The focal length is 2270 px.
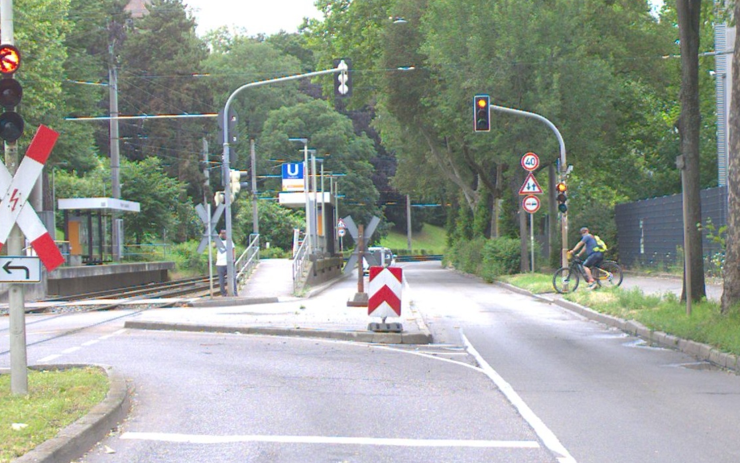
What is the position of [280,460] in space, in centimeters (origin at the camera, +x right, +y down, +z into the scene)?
(-58, 147, 1474)

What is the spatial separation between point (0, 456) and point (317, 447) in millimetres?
3089

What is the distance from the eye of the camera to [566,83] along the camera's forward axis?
78438 millimetres

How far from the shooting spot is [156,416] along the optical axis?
1828 cm

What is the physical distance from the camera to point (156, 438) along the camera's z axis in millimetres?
16302

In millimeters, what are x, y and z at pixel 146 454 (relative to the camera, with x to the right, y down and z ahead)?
(-1499, 1480, 15202)

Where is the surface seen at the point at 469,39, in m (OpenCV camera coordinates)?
(3.50, -6.70, 79.98)

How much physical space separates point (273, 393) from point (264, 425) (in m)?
3.61

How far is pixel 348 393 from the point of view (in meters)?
21.5

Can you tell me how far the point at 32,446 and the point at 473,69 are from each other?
65941mm

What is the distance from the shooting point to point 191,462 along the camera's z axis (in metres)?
15.0

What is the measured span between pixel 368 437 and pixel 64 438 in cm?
278

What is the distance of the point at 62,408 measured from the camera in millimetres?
17180

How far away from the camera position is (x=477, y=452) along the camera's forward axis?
52.3 ft

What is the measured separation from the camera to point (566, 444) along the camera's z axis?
1662 centimetres

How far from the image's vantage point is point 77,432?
15.4 metres
